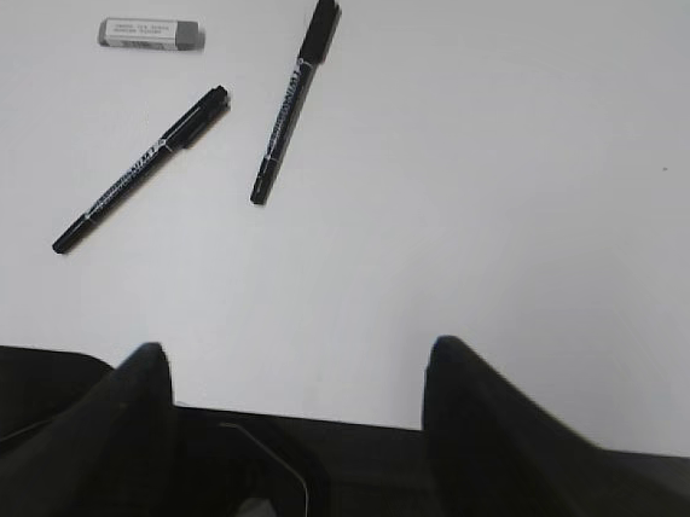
Input: To keep the eraser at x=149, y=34 in view, which half of the photo should you cover, the right or left?
[A] left
[B] right
Output: [B]
Input: Which direction in the camera image, right or left, would you advise sending the gripper so it ends up nearer the eraser?
[A] left
[B] right
Output: [A]
